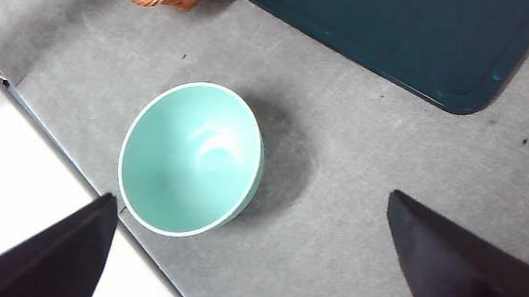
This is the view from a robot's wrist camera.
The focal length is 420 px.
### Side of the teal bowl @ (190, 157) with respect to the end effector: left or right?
left

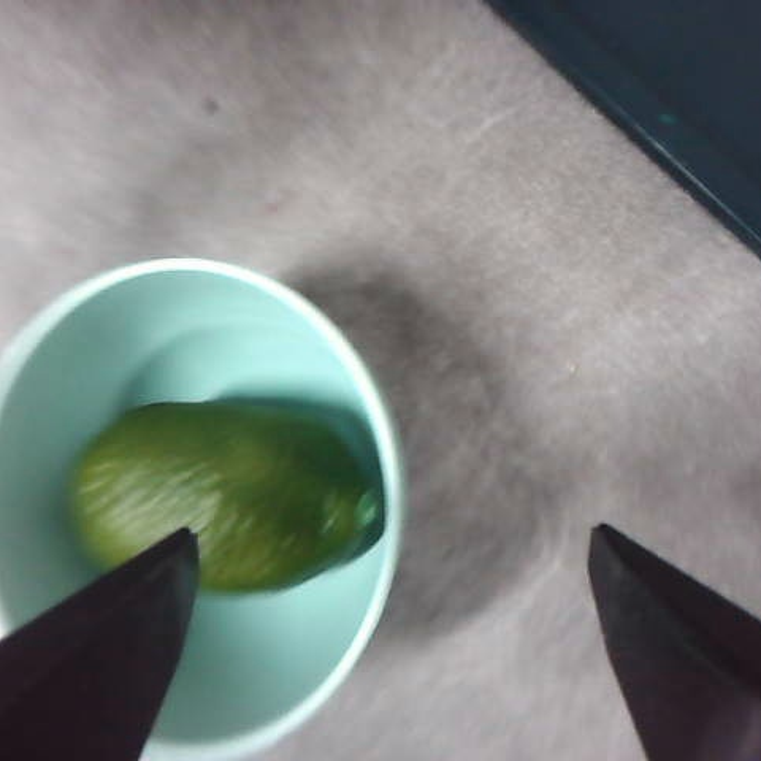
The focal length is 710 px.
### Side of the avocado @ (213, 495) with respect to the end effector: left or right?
left

